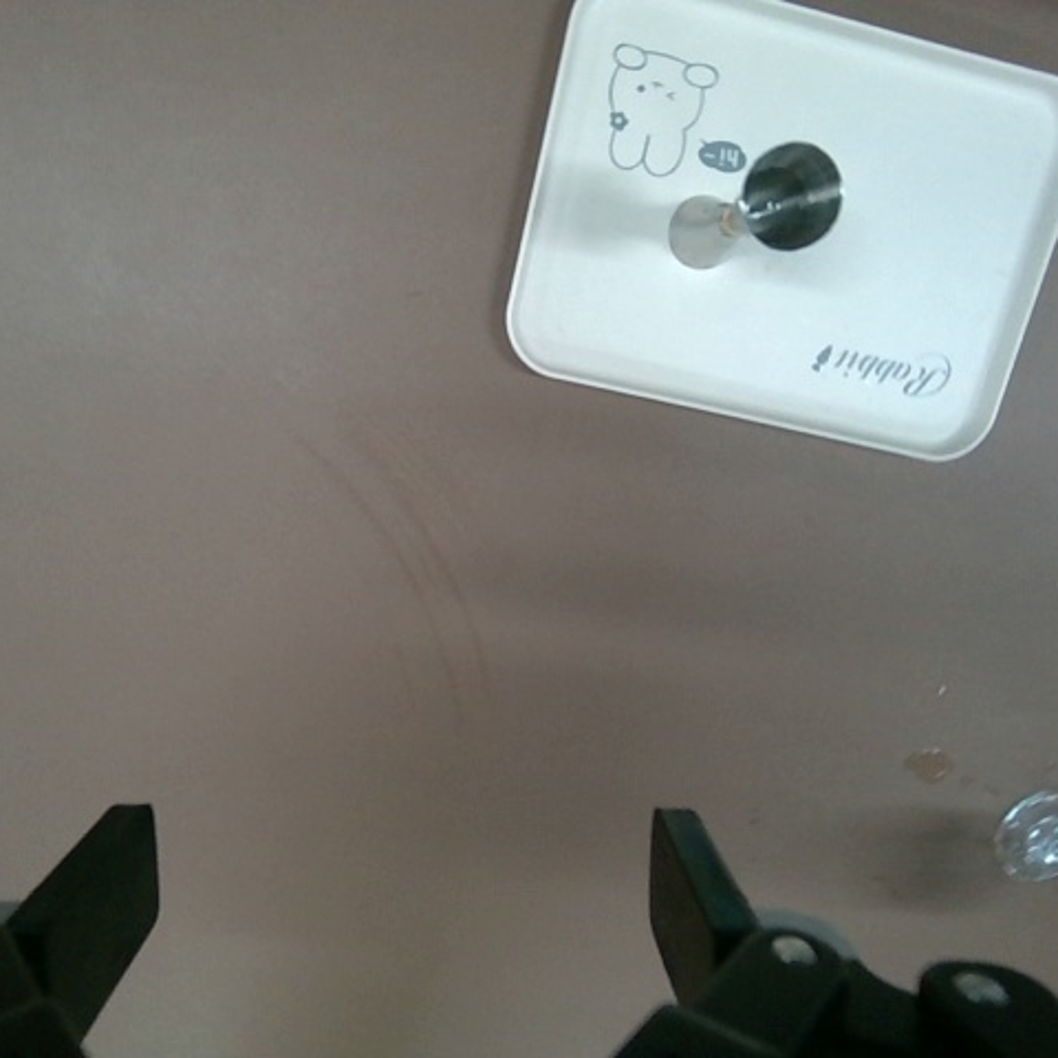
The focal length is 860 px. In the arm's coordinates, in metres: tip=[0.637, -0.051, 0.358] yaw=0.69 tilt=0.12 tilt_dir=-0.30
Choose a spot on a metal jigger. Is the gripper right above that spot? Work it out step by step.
Metal jigger: pixel (790, 199)
Spot straight below the gripper: (399, 528)
Error right in the image ≈ 0.181 m
Error up in the image ≈ 0.167 m
Image right, in the arm's axes = (cos(yaw), sin(yaw)) = (cos(0.69), sin(0.69)) = (0.771, 0.637)
Image up, in the arm's axes = (-sin(yaw), cos(yaw)) = (-0.637, 0.771)
Move = error right × image right + error up × image up = 0.181 × (0.771, 0.637) + 0.167 × (-0.637, 0.771) = (0.033, 0.244) m
Target = tip + move = (0.637, -0.051) + (0.033, 0.244) = (0.670, 0.193) m
Length of the move = √(0.033² + 0.244²) = 0.246 m
Lined up (within 0.02 m)? 0.246 ≥ 0.02, so no
